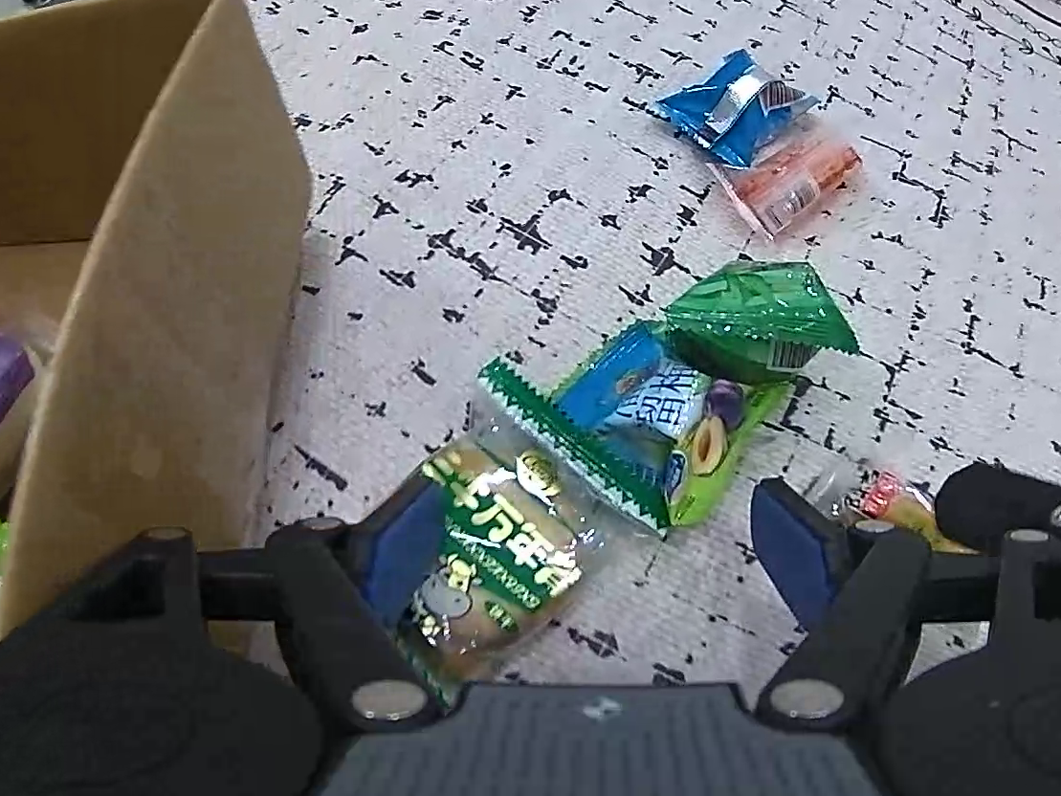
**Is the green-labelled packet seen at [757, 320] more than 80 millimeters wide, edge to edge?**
No.

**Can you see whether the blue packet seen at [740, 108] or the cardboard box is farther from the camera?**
The blue packet is the more distant one.

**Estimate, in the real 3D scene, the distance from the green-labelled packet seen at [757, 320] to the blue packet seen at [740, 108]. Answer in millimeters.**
They're about 107 millimeters apart.

